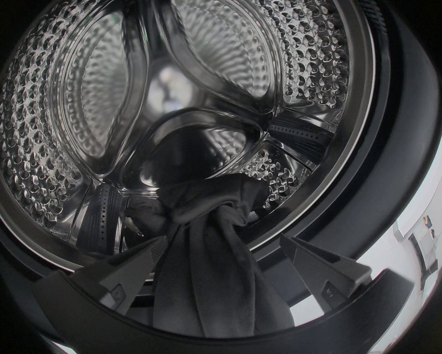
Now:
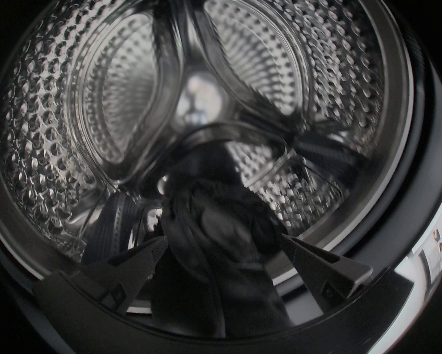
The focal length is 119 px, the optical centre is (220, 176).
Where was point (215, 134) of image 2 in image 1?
[188, 120]
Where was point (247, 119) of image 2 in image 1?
[219, 105]
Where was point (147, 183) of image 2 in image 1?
[129, 173]
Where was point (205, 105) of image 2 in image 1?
[177, 94]
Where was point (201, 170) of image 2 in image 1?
[178, 156]
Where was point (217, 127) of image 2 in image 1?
[189, 114]
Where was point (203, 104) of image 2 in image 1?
[175, 93]
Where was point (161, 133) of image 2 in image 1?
[136, 124]
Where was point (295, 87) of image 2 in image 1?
[266, 70]
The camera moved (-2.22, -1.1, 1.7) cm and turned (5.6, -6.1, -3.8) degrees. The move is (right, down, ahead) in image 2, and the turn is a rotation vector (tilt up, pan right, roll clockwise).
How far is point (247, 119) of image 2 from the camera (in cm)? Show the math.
Same point in image 1: (219, 105)
Lens distortion: too large to triangulate
Depth by eye ≈ 20.2 cm
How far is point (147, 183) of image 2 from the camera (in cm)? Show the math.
Same point in image 1: (129, 173)
Lens distortion: too large to triangulate
Depth by eye ≈ 23.9 cm
